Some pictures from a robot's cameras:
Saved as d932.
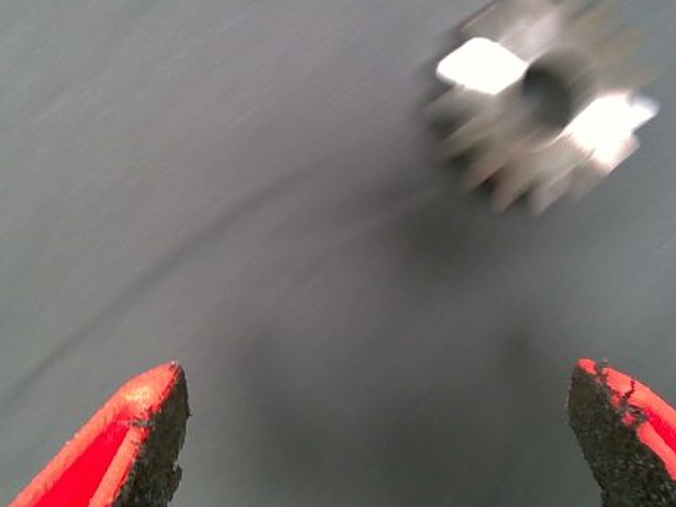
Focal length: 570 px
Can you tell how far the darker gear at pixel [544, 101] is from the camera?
114 millimeters
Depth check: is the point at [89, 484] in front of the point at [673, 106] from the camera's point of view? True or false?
true
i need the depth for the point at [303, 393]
147 millimeters
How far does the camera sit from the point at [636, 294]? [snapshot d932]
146 millimeters
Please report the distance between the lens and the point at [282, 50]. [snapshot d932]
126 millimeters
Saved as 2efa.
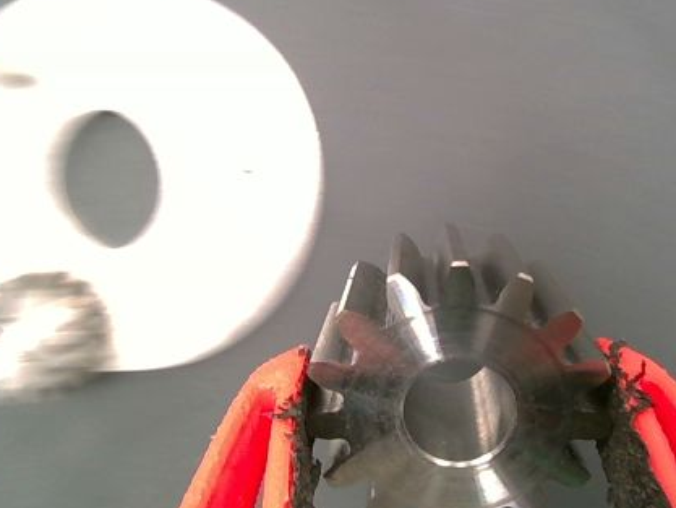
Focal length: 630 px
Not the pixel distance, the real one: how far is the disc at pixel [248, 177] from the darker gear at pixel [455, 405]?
144 millimeters
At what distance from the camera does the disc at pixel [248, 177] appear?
214 millimeters
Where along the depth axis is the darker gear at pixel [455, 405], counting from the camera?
87 millimeters
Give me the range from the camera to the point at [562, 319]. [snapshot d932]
146 millimeters
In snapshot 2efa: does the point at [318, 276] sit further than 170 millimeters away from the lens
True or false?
true
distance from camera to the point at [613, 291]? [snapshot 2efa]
206 millimeters
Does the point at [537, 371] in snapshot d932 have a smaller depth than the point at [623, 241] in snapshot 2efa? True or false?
true
